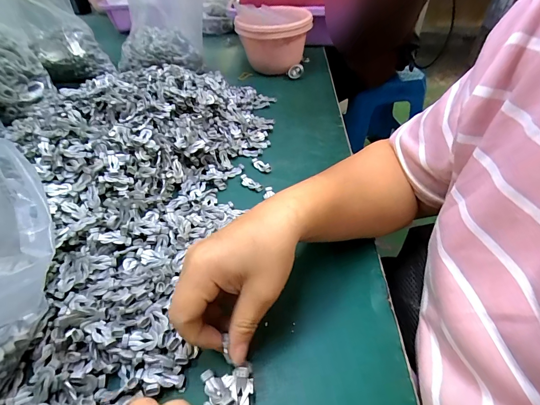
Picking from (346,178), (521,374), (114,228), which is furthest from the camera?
(114,228)

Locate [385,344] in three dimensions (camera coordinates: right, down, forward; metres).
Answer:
(0.092, 0.113, 0.253)

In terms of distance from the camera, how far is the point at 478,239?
205 millimetres

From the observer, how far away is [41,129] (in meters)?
0.380

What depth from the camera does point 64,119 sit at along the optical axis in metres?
0.388

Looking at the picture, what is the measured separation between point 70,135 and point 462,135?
1.389 feet

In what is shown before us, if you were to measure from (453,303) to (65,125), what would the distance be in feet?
1.456

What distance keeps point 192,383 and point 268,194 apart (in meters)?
0.216

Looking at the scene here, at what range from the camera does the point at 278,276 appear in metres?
0.223

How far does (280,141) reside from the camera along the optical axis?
472 mm

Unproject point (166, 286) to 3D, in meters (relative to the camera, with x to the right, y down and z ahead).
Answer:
(-0.093, 0.075, 0.283)

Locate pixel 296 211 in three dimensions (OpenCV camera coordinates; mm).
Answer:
(21, 7, 243)

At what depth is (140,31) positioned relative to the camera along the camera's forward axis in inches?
22.98

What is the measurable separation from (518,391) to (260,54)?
0.598 metres

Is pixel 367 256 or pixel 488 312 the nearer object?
pixel 488 312

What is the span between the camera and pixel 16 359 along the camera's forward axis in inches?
9.43

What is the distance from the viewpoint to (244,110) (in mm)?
524

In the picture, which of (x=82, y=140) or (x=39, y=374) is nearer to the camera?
(x=39, y=374)

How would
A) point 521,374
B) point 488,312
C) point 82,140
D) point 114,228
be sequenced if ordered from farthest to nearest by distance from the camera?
point 82,140 > point 114,228 > point 488,312 > point 521,374

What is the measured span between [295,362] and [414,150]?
8.11 inches

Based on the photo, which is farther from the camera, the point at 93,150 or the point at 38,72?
the point at 38,72

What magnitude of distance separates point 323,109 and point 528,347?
42.6cm

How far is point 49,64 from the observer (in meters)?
0.647
